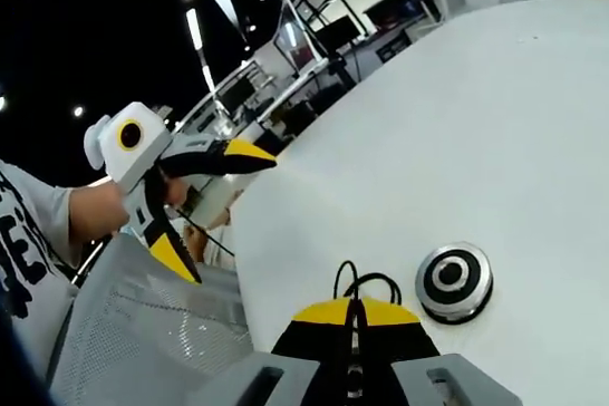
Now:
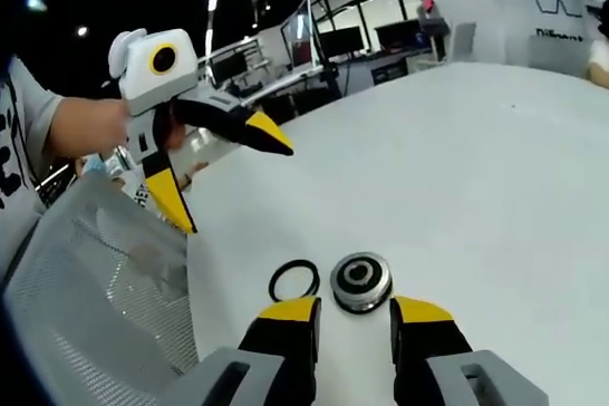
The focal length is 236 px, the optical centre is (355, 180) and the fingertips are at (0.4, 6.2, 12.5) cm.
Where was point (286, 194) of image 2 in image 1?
[329, 200]
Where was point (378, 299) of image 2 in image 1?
[480, 302]
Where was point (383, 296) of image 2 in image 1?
[485, 296]
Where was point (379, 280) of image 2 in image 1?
[479, 278]
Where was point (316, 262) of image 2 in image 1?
[386, 272]
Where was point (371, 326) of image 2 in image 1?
[476, 334]
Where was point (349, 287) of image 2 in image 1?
[442, 294]
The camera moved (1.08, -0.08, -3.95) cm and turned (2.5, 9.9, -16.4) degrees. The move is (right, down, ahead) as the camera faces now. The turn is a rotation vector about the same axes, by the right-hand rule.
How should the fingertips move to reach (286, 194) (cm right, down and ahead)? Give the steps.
In image 1: (329, 200)
Lens distortion: small
Corrected for the turn = (329, 200) rotated by (-2.5, -9.9, 16.4) degrees = (280, 197)
Disparity in x = 280 - 286 = -6 px, too small to triangulate
Depth ~ 29.3 cm
Right of the camera ~ -8.9 cm
Down from the camera ~ 1.8 cm
Offset = (right, down, depth) - fingertips = (-8.9, 1.8, 29.3) - (0.4, 6.2, 12.5) = (-9.3, -4.4, 16.8) cm
Between the fingers? no
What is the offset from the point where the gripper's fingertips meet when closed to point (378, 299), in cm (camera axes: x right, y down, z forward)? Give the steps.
In image 1: (480, 302)
Lens distortion: too large to triangulate
Depth ~ 13.7 cm
Right of the camera ~ 1.4 cm
Down from the camera ~ 7.6 cm
Offset = (right, down, depth) - fingertips = (1.4, 7.6, 13.7) - (0.4, 6.2, 12.5) = (1.0, 1.4, 1.2) cm
Between the fingers? maybe
